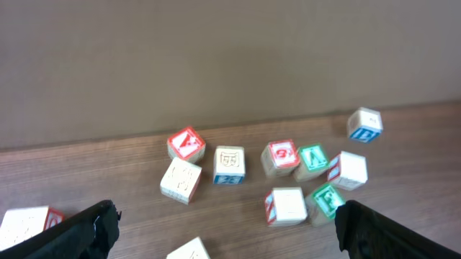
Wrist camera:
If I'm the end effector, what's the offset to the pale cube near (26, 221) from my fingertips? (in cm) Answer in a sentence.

Move 16.3 centimeters left, 7.6 centimeters down and 6.3 centimeters forward.

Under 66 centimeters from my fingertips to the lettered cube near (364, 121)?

yes

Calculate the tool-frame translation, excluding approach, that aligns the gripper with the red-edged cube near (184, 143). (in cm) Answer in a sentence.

Aligning the claw with the red-edged cube near (184, 143) in gripper coordinates takes 4.8 centimeters left and 4.9 centimeters down.

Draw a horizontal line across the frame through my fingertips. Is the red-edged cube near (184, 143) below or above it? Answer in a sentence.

The red-edged cube near (184, 143) appears above the fingertips in the frame.

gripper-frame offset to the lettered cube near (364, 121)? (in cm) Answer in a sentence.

In the end effector's own frame, reaching the lettered cube near (364, 121) takes a move of 17.2 centimeters right, 5.1 centimeters down and 20.4 centimeters forward.

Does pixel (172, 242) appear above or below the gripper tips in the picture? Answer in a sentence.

In the picture, pixel (172, 242) is below the gripper tips.

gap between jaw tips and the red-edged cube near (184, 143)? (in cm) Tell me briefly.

Looks like 16.0 centimeters.

